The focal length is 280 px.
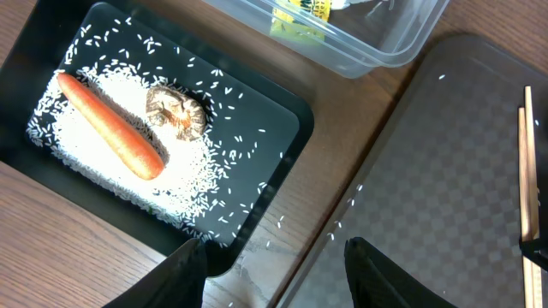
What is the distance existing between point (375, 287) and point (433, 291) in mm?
286

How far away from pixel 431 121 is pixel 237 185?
8.30 inches

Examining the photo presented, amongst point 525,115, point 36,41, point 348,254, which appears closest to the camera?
point 348,254

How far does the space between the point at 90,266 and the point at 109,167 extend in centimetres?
11.4

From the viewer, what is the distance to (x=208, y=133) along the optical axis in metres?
0.287

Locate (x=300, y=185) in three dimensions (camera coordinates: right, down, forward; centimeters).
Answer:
(2.5, 3.3, 29.2)

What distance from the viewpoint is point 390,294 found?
0.061 m

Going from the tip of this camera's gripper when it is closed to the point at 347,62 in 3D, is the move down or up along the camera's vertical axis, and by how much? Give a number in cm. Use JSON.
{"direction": "up", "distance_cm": 11.5}

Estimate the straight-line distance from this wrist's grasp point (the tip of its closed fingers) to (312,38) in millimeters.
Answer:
179

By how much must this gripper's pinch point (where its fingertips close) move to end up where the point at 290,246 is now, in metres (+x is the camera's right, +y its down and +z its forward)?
(0.016, 0.065, 0.200)

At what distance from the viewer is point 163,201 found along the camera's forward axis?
29.1 centimetres

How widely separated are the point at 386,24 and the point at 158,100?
240mm

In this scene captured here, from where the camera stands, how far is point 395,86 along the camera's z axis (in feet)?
0.942

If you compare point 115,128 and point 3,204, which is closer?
point 115,128

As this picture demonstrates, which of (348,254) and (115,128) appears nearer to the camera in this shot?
(348,254)

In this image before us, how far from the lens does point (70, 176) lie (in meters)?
0.288

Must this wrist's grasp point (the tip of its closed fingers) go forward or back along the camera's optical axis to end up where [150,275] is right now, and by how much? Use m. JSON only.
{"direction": "back", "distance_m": 0.028}

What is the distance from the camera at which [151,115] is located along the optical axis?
26.3cm

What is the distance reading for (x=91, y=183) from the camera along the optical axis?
291mm

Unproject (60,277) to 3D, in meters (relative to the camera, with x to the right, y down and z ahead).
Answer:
(-0.237, 0.136, 0.303)

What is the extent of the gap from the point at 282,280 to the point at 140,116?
22.7 centimetres

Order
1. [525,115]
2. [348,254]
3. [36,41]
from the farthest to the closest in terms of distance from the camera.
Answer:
[525,115]
[36,41]
[348,254]

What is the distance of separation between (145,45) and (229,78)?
3.67 inches

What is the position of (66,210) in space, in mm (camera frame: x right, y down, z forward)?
(-228, 61, 299)

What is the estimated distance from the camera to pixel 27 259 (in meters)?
0.302

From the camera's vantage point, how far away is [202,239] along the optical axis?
0.959 ft
